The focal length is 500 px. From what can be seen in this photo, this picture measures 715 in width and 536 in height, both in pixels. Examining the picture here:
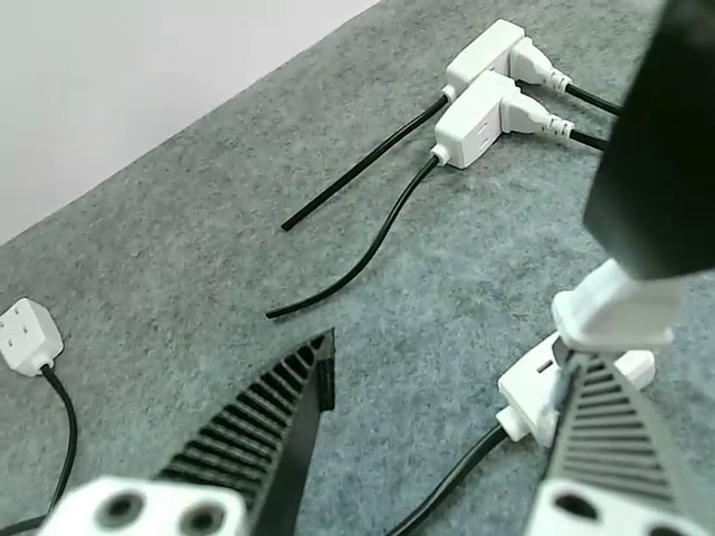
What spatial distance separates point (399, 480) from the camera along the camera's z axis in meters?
0.193

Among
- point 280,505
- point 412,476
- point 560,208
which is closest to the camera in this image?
point 280,505

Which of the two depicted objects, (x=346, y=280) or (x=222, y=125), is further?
(x=222, y=125)

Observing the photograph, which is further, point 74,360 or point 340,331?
point 74,360

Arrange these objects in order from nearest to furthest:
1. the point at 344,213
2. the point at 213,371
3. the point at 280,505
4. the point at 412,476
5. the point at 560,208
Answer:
the point at 280,505 → the point at 412,476 → the point at 560,208 → the point at 213,371 → the point at 344,213

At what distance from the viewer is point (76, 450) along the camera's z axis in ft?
0.873

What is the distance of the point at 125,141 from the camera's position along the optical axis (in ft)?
1.354

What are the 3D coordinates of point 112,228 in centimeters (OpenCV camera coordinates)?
(-18.2, -3.0, 37.8)

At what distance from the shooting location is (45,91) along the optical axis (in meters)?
0.368

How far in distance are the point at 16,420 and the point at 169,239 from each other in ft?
0.456

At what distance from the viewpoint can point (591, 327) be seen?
0.355 ft

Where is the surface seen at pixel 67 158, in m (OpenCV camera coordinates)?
(-0.231, -0.088, 0.404)

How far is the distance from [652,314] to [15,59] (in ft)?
1.357

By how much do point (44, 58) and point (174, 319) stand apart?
0.219 meters

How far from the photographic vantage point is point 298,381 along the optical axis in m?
0.108

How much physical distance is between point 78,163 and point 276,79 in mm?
174

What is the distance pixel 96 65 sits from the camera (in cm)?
37.0

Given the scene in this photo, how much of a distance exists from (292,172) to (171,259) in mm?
97

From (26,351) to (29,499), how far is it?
0.291 ft

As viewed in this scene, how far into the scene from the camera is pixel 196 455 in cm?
8.7

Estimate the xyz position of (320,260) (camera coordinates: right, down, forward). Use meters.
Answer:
(-0.020, -0.004, 0.276)

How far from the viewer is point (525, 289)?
0.716 feet
